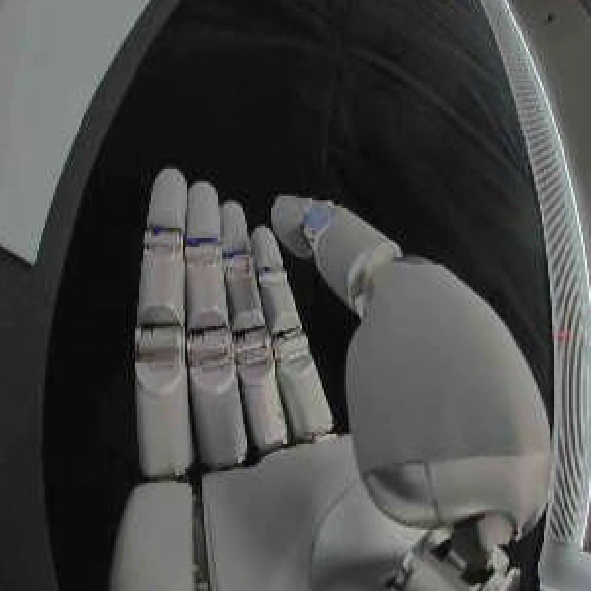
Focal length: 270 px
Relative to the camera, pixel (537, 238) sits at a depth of 97.6 cm.
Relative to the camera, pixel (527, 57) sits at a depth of 107.3 cm.
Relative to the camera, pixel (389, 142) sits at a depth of 76.7 cm.
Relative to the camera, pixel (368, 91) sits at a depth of 77.6 cm.
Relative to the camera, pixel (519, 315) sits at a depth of 83.9 cm.
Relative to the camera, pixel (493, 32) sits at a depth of 130.0 cm.
